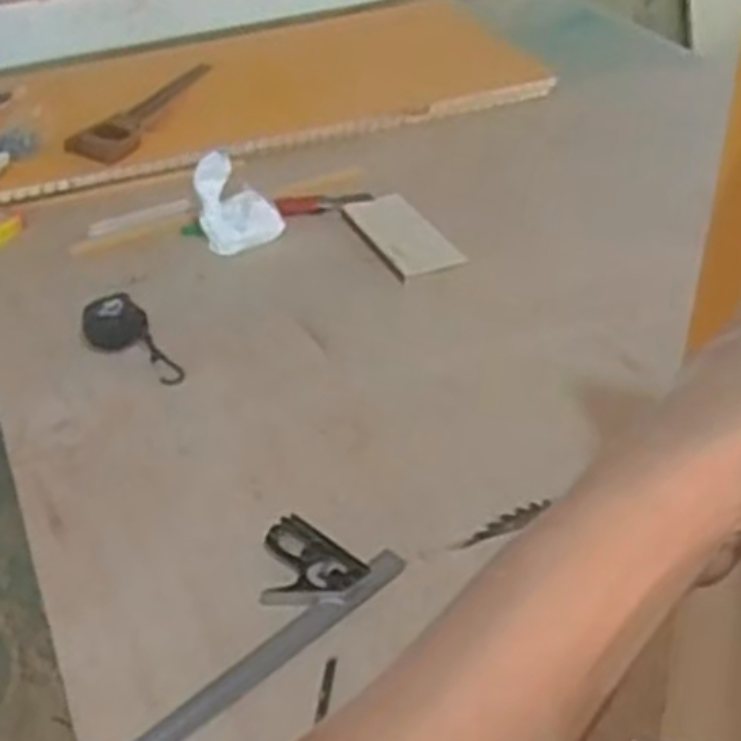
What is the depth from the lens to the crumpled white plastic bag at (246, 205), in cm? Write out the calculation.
Edge pixels: (211, 151), (252, 248)
Real size across the view ≈ 13.3 cm
Size in the image = √((252 − 211)² + (248 − 151)²) = 105 px
Focal length ≈ 1100 px
Distance from the camera = focal length × real size ÷ size in the image = 1100 × 13.3 ÷ 105 = 139.3 cm
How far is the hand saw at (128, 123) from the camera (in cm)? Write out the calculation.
Edge pixels: (65, 150), (211, 69)
Real size across the view ≈ 24.9 cm
Size in the image = √((211 − 65)² + (150 − 69)²) = 167 px
Distance from the camera = focal length × real size ÷ size in the image = 1100 × 24.9 ÷ 167 = 164.0 cm
